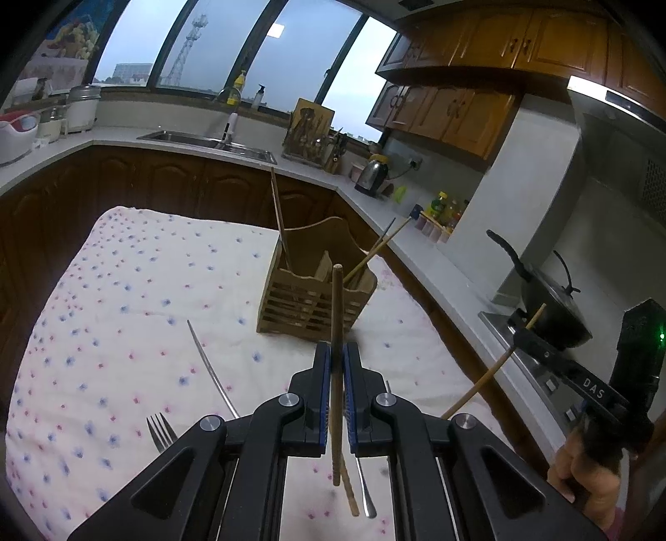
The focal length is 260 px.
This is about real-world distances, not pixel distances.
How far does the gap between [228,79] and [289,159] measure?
0.815m

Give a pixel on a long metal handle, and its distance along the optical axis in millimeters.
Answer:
(207, 366), 310 millimeters

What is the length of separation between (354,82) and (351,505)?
2.295m

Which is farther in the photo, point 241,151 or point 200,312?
point 241,151

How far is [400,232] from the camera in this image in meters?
1.065

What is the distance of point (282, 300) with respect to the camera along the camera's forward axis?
1.211 ft

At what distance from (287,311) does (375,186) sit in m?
1.284

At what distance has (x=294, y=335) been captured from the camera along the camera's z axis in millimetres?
419

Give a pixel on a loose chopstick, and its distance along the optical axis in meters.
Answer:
(349,487), 0.247 meters

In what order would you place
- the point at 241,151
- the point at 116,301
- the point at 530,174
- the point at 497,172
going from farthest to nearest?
the point at 241,151
the point at 497,172
the point at 530,174
the point at 116,301

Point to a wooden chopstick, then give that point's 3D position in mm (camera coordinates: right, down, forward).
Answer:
(337, 308), at (0, 10, 115)

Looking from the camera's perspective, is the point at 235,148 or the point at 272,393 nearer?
the point at 272,393

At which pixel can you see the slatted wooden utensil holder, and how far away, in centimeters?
[316,291], 36.9 centimeters

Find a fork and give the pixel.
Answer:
(160, 430)

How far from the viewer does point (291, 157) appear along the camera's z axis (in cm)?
154.7

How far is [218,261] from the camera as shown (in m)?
0.496

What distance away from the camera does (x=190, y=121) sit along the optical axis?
1.250m

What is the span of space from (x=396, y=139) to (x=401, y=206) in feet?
2.920

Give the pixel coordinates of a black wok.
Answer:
(550,304)

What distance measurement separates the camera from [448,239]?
3.456 ft

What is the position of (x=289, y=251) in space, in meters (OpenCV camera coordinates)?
(-0.072, -0.052, 0.388)

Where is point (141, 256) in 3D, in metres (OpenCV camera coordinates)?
(-0.387, -0.056, 0.400)

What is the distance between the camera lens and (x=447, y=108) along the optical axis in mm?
1002
